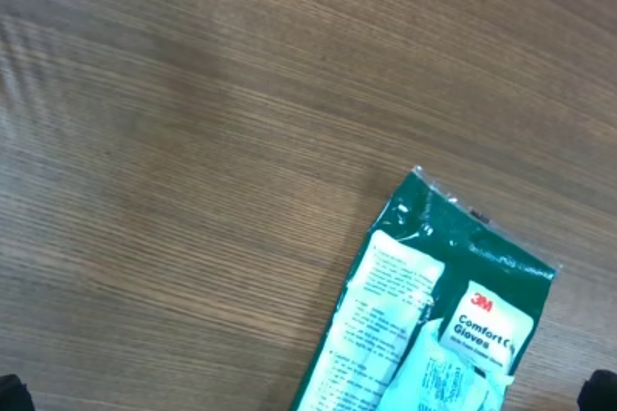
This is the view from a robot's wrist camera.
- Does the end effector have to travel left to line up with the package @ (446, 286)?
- No
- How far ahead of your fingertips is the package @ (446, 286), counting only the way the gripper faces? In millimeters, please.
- 194mm
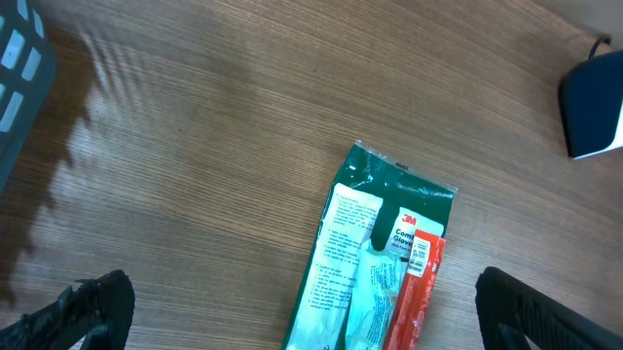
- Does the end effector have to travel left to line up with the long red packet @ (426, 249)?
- No
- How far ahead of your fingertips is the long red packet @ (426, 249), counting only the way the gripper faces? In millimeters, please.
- 185mm
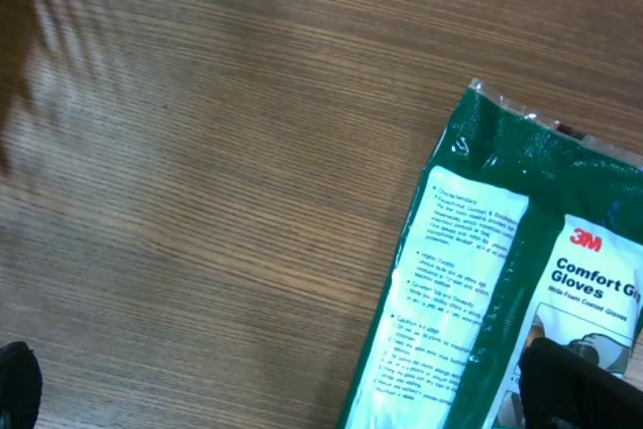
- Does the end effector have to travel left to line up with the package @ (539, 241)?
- No
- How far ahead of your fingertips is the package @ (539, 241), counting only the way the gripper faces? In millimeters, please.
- 121mm
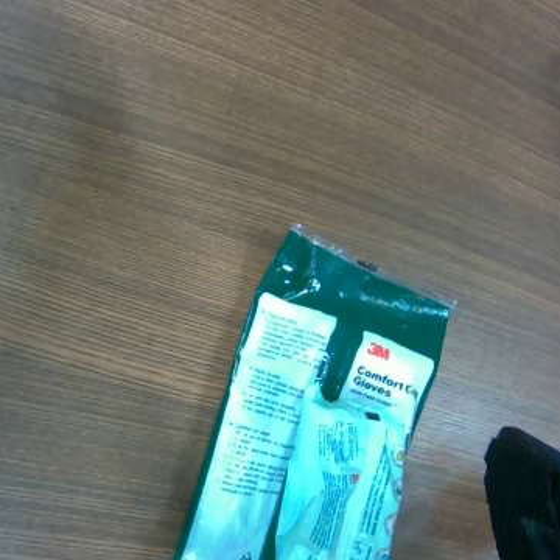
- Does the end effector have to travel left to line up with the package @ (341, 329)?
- No
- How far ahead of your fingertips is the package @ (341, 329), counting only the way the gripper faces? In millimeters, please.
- 199mm
